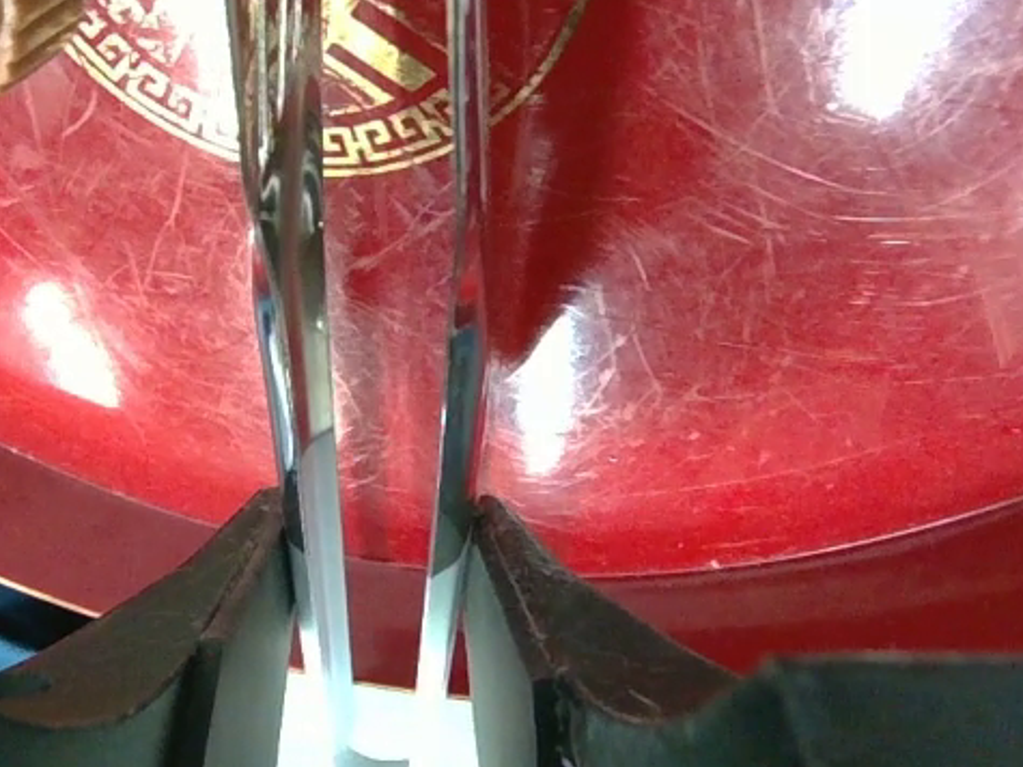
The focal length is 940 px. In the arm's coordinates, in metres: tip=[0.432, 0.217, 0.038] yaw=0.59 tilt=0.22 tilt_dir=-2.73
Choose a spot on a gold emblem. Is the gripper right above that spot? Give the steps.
Gold emblem: pixel (147, 48)
Going straight down, the gripper lands at: (399, 413)
Gap right in the image ≈ -0.032 m
Gap up in the image ≈ 0.065 m
Image right, in the arm's axes = (cos(yaw), sin(yaw)) = (cos(0.59), sin(0.59)) = (0.831, 0.556)
Image up, in the arm's axes = (-sin(yaw), cos(yaw)) = (-0.556, 0.831)
Move = gap right × image right + gap up × image up = -0.032 × (0.831, 0.556) + 0.065 × (-0.556, 0.831) = (-0.063, 0.036) m
Goal = tip + move = (0.432, 0.217) + (-0.063, 0.036) = (0.369, 0.253) m
Length of the move = √((-0.063)² + 0.036²) = 0.073 m
Lined up (within 0.02 m)? 0.073 ≥ 0.02, so no
